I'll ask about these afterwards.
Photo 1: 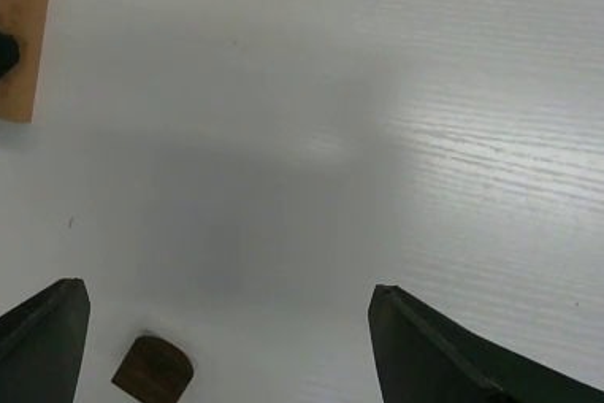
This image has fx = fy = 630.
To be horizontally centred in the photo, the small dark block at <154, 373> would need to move right.
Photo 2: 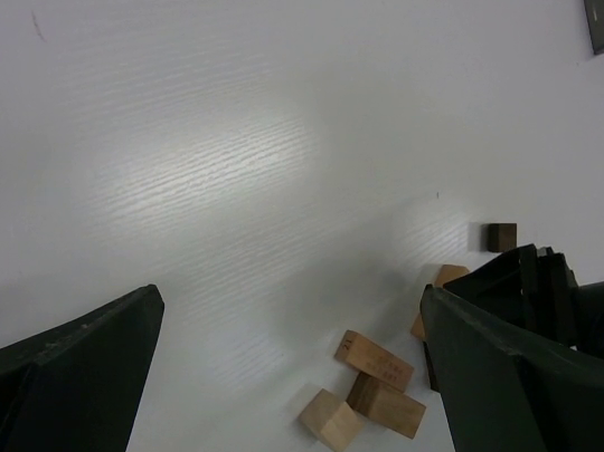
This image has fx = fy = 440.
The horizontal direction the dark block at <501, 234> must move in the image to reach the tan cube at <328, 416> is left.
